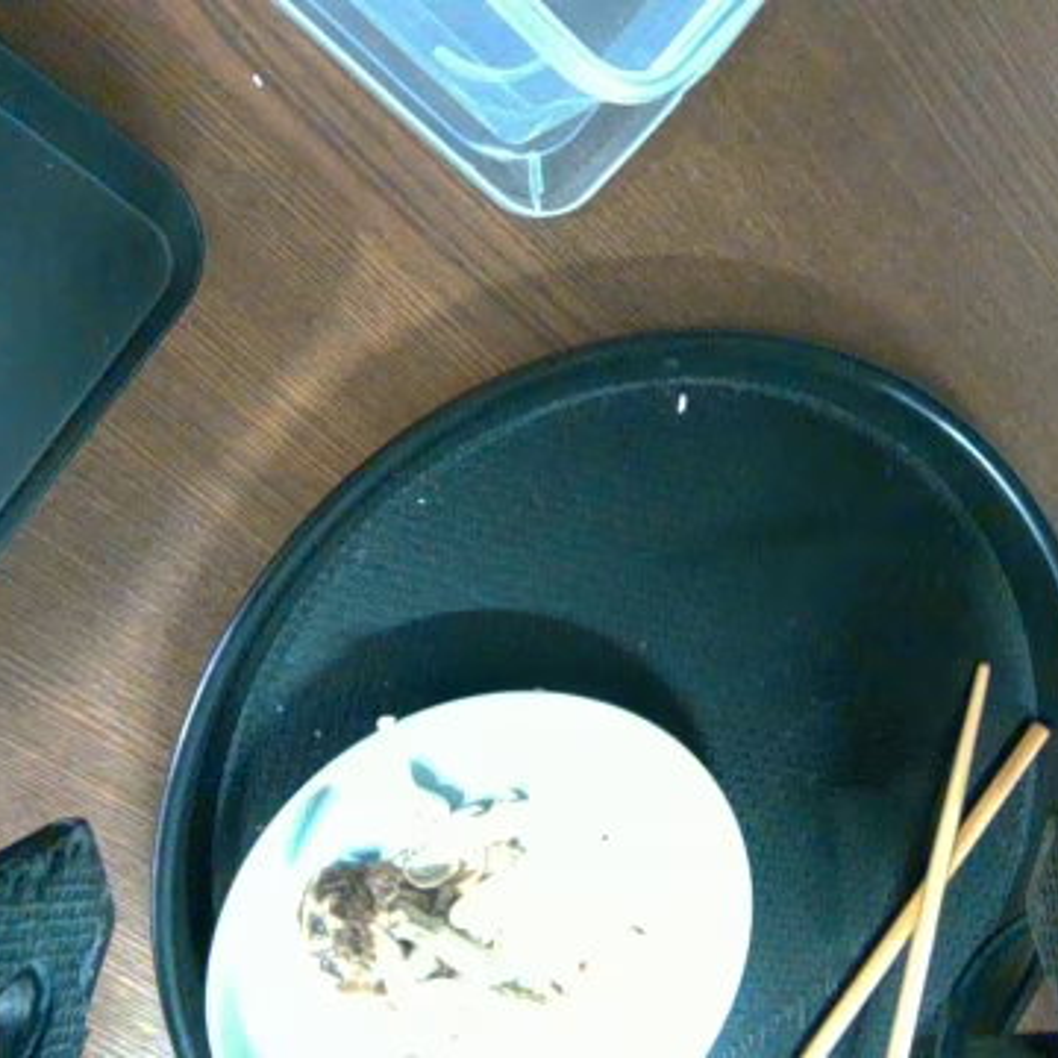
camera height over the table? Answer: It's 31.1 centimetres up.
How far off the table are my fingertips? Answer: I'd estimate 22.6 centimetres.
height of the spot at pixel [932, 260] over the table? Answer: Its height is 0.0 centimetres.
